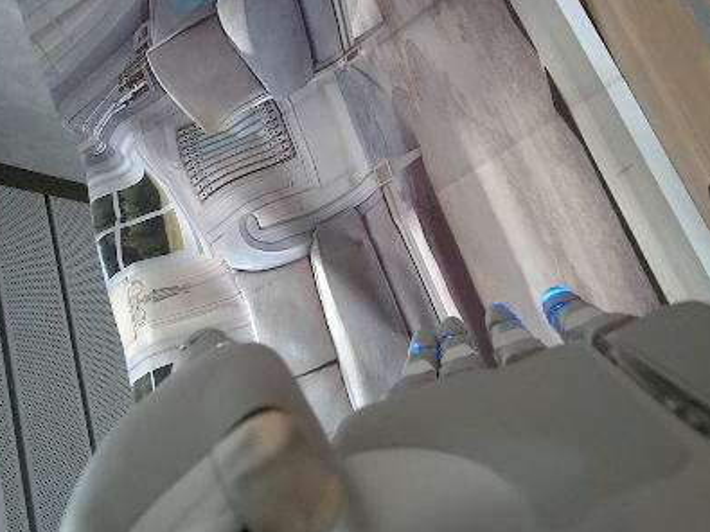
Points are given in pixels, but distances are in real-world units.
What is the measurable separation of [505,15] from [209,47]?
46.8cm

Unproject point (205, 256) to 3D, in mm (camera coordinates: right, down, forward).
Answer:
(-278, -16, 740)

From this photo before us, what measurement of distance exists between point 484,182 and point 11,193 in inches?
63.89

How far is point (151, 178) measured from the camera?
2.524 ft

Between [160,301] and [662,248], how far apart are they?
0.733m

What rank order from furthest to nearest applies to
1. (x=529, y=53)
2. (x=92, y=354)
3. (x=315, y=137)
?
(x=92, y=354)
(x=315, y=137)
(x=529, y=53)

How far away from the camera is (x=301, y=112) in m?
0.647

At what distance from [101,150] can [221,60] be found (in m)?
0.351

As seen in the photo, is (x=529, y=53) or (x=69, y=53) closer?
(x=529, y=53)

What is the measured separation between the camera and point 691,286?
1.290 feet

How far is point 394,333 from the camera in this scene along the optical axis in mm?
567

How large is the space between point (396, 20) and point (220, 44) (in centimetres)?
29.5

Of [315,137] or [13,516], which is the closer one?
[315,137]

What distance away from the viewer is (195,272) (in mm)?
735

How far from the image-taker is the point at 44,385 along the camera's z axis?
1.232 m

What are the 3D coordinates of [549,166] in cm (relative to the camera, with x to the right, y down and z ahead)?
(22.2, -10.5, 46.0)

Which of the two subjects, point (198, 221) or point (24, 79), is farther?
point (24, 79)

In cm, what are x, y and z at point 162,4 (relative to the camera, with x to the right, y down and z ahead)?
(-36.3, -45.3, 75.5)

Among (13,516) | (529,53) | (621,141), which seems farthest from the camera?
(13,516)

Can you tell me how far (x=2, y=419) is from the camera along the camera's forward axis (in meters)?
1.108

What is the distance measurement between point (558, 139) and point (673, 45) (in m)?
0.140

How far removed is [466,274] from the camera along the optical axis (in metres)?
0.511

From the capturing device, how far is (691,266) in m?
0.393
